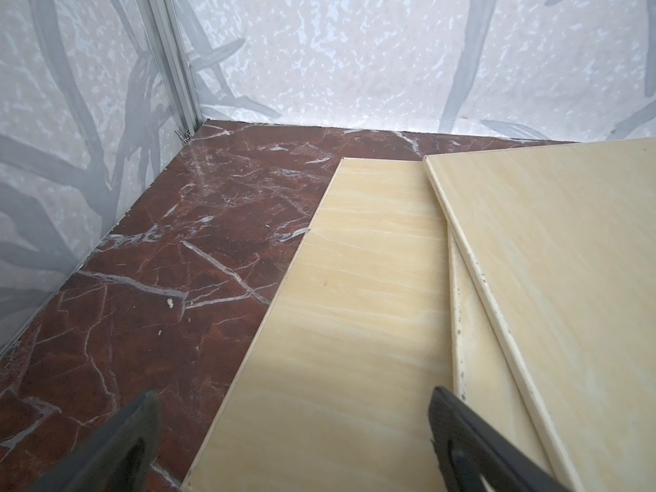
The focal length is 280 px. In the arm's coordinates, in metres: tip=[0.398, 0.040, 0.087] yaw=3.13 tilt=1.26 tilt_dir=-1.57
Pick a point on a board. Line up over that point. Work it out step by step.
Board: pixel (322, 422)
Going straight down, the gripper lands at: (299, 445)
Gap right in the image ≈ 0.013 m
Gap up in the image ≈ 0.009 m
Image right, in the arm's axes = (cos(yaw), sin(yaw)) = (cos(3.13), sin(3.13)) = (-1.000, 0.012)
Image up, in the arm's axes = (-sin(yaw), cos(yaw)) = (-0.012, -1.000)
Move = gap right × image right + gap up × image up = 0.013 × (-1.000, 0.012) + 0.009 × (-0.012, -1.000) = (-0.013, -0.009) m
New position = tip + move = (0.398, 0.040) + (-0.013, -0.009) = (0.385, 0.031) m
Length of the move = √((-0.013)² + (-0.009)²) = 0.016 m
Lined up before moving (within 0.02 m)? 0.016 < 0.02, so yes
